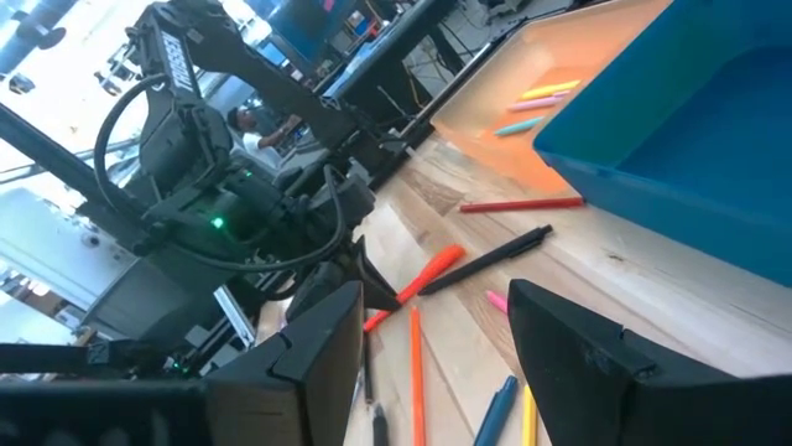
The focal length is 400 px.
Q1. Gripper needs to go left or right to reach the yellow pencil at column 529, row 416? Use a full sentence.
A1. To bring the tool in line with the yellow pencil at column 529, row 416, nudge it right.

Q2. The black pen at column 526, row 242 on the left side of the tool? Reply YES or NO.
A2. NO.

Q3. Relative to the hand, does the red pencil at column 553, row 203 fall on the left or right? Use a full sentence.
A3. To line up with the red pencil at column 553, row 203, the gripper must shift right.

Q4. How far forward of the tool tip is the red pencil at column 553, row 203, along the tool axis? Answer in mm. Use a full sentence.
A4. Projected onto the approach axis, the distance from the fingertips to the red pencil at column 553, row 203 comes to 241 millimeters.

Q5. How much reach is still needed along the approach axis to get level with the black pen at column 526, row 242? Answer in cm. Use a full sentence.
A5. Counting only the direction the gripper points, the black pen at column 526, row 242 is ahead of the jaw tips by 21.9 centimeters.

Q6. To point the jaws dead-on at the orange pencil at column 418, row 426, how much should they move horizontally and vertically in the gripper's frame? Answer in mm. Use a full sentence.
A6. To line the gripper up with the orange pencil at column 418, row 426 in its own frame, it should move 4 millimeters right and 183 millimeters down.

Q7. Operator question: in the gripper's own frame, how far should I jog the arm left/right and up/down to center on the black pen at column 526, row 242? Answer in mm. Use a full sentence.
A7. Aligning the claw with the black pen at column 526, row 242 in the gripper frame takes 98 millimeters right and 78 millimeters down.

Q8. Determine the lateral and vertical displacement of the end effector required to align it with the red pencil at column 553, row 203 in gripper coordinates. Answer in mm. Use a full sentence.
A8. The sideways and vertical offset from the gripper's axis to the red pencil at column 553, row 203 is 125 millimeters right and 50 millimeters down.

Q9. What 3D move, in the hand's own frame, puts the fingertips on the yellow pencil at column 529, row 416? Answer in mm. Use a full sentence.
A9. In the end effector's own frame, reaching the yellow pencil at column 529, row 416 takes a move of 66 millimeters right, 132 millimeters down and 85 millimeters forward.

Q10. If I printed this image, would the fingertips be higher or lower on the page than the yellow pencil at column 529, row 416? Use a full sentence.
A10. In the image, the fingertips appear higher than the yellow pencil at column 529, row 416.

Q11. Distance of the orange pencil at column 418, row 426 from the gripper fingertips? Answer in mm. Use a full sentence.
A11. The orange pencil at column 418, row 426 is located 221 millimeters from the end effector's fingertips.

